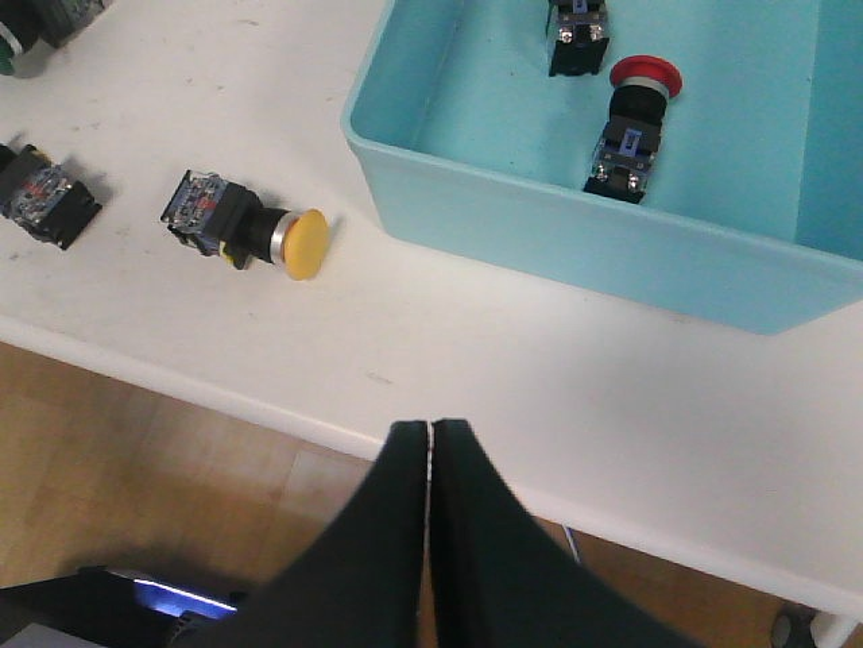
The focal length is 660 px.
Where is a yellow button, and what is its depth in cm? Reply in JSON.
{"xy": [306, 242], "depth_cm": 35.5}
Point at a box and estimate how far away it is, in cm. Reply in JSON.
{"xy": [472, 142], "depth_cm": 40.2}
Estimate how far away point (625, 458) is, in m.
0.341
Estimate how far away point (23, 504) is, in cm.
106.9
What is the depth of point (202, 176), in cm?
36.3
